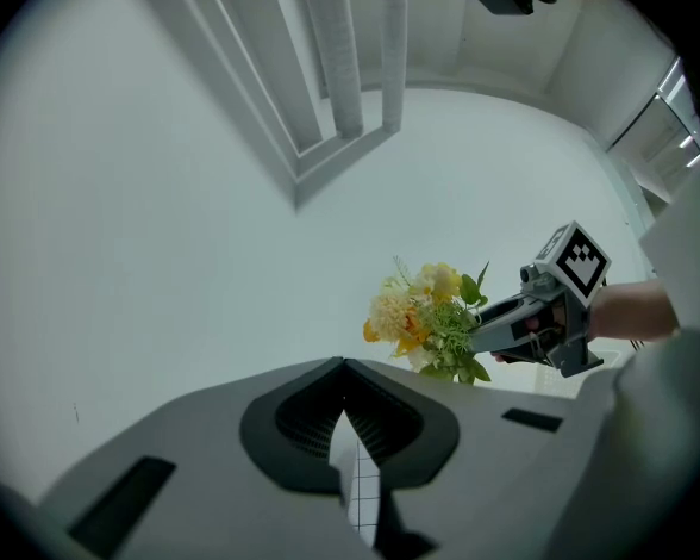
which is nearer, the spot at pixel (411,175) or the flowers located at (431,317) the flowers located at (431,317)
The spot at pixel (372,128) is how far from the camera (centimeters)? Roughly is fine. about 76cm
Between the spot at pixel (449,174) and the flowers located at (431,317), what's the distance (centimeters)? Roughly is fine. about 77cm
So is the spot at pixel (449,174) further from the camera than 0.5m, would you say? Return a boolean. true
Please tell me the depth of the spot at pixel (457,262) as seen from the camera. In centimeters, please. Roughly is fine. about 59cm
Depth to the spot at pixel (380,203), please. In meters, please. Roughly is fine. about 0.67m
